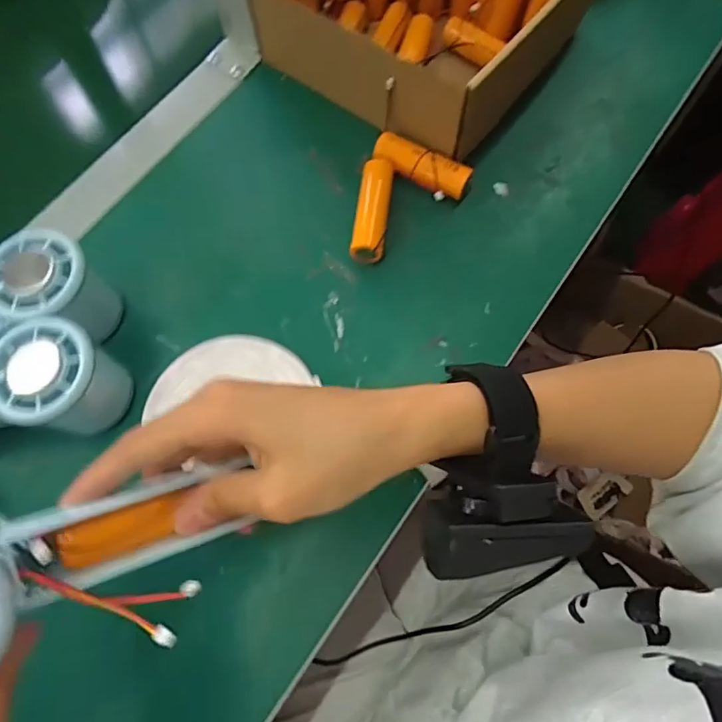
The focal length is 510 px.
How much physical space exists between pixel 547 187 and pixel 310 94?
0.657 ft

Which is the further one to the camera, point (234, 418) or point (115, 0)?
point (115, 0)

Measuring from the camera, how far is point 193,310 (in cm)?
35.2

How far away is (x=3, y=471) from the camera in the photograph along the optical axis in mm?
330

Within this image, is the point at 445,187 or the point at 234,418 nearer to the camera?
the point at 234,418

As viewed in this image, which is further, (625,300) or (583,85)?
(625,300)

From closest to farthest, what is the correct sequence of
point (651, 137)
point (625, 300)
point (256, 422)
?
point (256, 422), point (651, 137), point (625, 300)

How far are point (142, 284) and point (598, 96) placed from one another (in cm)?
38.8

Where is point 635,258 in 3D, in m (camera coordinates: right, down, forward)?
(0.443, -0.164, 0.827)

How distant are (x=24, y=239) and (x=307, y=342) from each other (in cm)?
17.9

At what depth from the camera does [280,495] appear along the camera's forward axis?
0.188m

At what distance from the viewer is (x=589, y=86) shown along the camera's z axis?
1.386 ft

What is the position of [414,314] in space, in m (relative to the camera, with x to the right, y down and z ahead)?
(0.036, -0.032, 0.347)

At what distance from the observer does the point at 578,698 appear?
0.677 feet

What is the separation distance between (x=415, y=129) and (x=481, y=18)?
11.6cm

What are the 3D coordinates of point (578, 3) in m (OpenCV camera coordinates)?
(0.166, -0.273, 0.391)

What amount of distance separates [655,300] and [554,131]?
0.448m

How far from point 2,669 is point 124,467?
0.240ft

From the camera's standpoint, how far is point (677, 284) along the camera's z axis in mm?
782

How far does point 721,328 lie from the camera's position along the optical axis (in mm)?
712

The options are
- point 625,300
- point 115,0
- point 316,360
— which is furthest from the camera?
point 625,300

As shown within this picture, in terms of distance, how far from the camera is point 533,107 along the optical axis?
41.1 cm

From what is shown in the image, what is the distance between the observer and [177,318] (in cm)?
35.0
